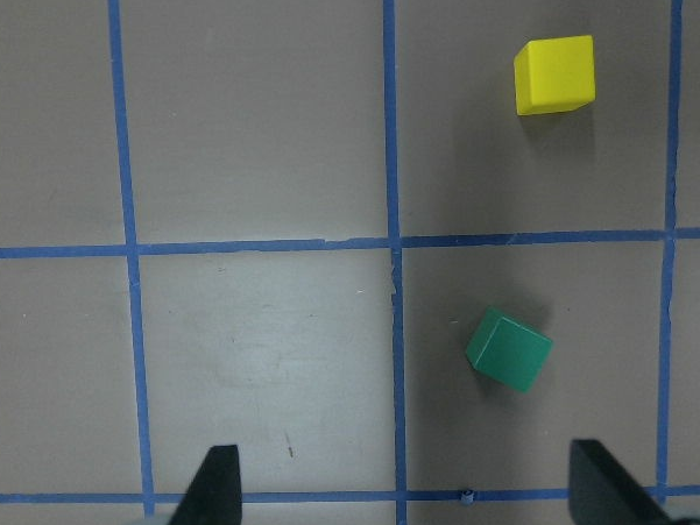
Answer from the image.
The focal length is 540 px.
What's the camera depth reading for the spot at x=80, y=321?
50.1 centimeters
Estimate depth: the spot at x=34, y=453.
51.7 centimeters
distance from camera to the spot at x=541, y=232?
47.4 centimeters
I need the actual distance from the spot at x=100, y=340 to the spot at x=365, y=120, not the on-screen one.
31.4 centimeters
